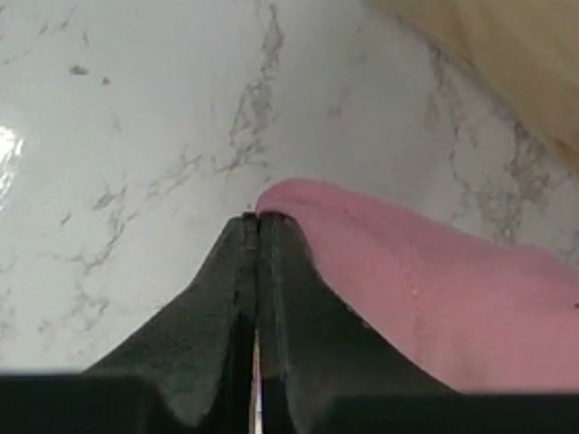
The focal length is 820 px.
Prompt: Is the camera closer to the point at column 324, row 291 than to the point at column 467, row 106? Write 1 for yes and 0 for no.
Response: 1

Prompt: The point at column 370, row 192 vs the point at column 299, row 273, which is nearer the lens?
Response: point at column 299, row 273

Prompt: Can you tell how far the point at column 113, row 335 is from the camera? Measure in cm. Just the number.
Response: 42.3

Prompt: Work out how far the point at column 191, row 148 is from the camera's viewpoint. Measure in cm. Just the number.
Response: 42.2

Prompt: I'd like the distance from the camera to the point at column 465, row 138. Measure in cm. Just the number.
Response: 45.5

